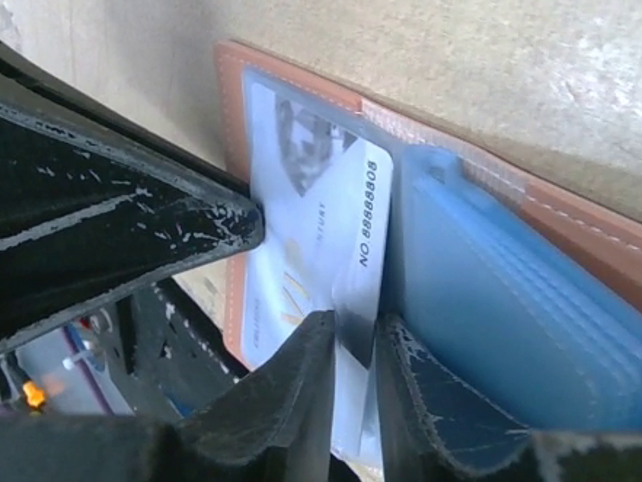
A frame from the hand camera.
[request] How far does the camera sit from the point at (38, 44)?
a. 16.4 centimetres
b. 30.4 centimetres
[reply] b. 30.4 centimetres
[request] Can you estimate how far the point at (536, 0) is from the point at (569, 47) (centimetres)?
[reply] 0.9 centimetres
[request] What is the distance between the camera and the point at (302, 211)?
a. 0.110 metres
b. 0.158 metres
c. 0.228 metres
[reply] b. 0.158 metres
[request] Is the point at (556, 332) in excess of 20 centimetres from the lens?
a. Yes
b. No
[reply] b. No
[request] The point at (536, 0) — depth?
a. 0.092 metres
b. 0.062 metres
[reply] a. 0.092 metres
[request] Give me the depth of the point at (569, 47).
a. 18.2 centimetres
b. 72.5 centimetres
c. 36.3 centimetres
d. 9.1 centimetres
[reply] d. 9.1 centimetres
